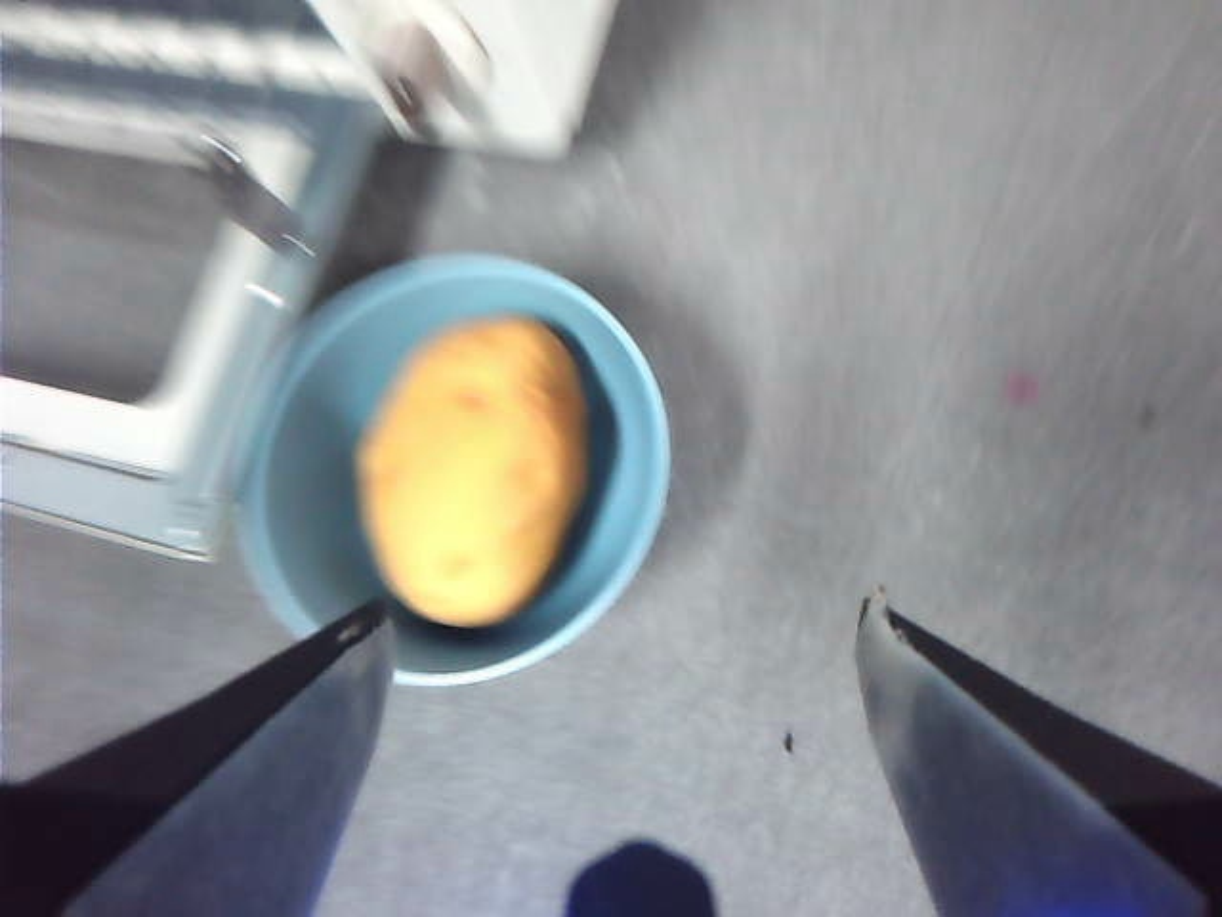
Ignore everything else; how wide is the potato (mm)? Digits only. 67
